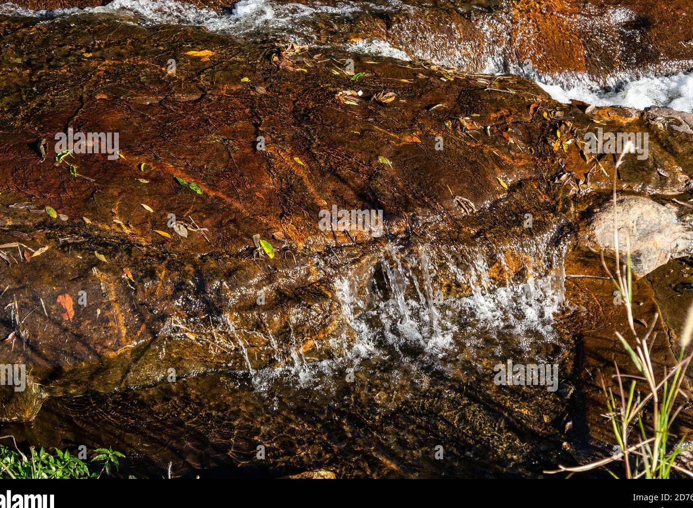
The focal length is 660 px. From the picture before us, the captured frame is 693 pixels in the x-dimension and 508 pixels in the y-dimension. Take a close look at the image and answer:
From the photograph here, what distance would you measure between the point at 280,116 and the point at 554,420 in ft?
11.0

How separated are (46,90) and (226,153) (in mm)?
1814

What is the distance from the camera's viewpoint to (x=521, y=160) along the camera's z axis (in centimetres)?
593

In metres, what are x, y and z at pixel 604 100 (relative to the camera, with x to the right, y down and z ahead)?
(3.07, -1.83, 7.87)

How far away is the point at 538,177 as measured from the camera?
5.91 meters

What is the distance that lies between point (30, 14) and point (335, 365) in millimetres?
5191

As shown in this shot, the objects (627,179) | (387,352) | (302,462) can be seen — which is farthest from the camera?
(627,179)

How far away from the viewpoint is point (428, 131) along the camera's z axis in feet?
19.4

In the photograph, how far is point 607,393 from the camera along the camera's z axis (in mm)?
4747

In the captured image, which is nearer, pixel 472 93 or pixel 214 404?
pixel 214 404

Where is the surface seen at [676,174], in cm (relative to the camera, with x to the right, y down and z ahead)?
(311, -75, 625)

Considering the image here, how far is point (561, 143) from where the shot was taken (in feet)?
20.1

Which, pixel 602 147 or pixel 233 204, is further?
pixel 602 147

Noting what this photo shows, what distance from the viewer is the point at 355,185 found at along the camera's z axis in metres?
5.40

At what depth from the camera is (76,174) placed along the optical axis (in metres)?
5.09

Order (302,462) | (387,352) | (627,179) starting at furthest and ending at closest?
(627,179), (387,352), (302,462)

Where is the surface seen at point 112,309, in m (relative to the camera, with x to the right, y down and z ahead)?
(-1.62, 0.39, 4.61)

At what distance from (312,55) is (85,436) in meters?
4.21

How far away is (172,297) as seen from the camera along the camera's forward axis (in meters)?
4.74

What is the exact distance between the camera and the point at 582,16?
845 cm

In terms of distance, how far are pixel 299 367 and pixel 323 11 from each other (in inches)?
180

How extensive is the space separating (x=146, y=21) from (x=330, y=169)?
322 cm
